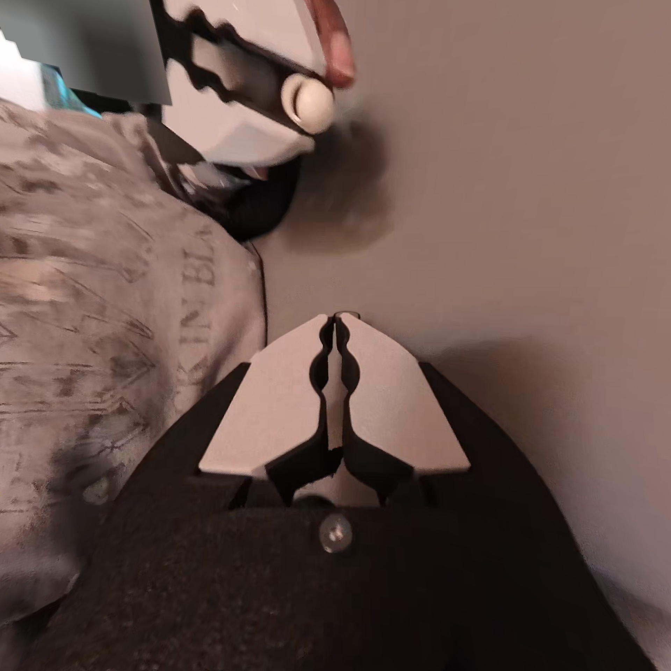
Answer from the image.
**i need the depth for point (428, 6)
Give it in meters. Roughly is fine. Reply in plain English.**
The distance from the camera to point (428, 6) is 0.15m.

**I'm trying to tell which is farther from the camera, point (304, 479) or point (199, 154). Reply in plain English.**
Of the two, point (304, 479) and point (199, 154), the farther is point (199, 154).

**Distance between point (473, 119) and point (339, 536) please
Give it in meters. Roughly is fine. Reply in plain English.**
The real-world distance between point (473, 119) and point (339, 536) is approximately 0.16m.

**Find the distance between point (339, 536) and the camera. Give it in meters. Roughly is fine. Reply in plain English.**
The camera is separated from point (339, 536) by 0.05m.

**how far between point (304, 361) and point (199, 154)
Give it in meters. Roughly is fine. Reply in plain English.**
Between point (304, 361) and point (199, 154), the distance is 0.10m.

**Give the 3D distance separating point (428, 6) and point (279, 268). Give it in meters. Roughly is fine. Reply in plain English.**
The real-world distance between point (428, 6) and point (279, 268) is approximately 0.20m.

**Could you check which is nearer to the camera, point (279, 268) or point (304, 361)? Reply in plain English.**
Of point (279, 268) and point (304, 361), the lower depth value goes to point (304, 361).

